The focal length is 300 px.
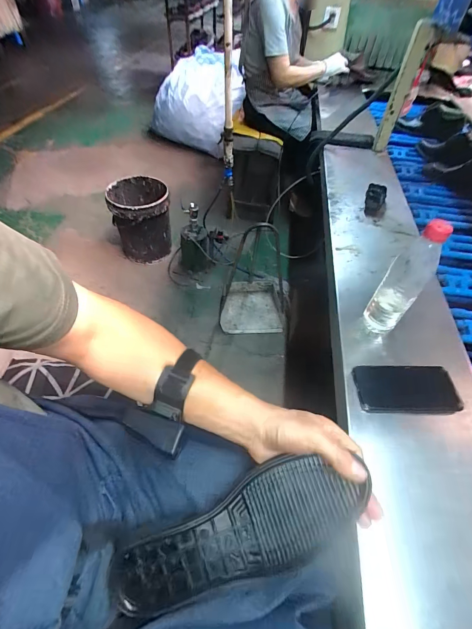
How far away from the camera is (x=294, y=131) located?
173.4 centimetres

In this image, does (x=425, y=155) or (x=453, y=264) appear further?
(x=425, y=155)

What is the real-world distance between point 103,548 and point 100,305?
252 mm

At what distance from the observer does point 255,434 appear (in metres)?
0.32

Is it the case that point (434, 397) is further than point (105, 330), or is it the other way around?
point (434, 397)

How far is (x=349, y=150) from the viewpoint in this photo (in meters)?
1.20

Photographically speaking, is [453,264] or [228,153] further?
[228,153]

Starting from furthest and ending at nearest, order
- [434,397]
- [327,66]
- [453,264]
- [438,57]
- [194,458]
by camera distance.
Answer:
[438,57] > [327,66] > [453,264] > [434,397] > [194,458]

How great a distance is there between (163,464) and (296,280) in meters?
1.77

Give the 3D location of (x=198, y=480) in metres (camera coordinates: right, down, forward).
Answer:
(-0.044, 0.196, 0.356)

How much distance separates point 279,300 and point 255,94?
1.14 metres

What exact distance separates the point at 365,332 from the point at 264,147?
1669 millimetres

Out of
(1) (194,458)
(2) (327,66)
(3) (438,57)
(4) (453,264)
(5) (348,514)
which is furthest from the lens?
(3) (438,57)

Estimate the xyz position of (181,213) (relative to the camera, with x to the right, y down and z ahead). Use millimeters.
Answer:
(-290, -543, 1621)

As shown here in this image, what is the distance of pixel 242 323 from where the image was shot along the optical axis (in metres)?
1.60

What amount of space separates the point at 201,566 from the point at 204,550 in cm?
1.5

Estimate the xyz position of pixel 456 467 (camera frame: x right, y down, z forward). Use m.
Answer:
(0.324, 0.225, 0.445)

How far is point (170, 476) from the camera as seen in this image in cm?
35.8

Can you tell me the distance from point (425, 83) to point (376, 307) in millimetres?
2151

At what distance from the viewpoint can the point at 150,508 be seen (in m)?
0.35

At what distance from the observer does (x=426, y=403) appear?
19.36 inches

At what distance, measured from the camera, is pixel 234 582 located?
1.081 feet

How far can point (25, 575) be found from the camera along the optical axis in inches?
8.68
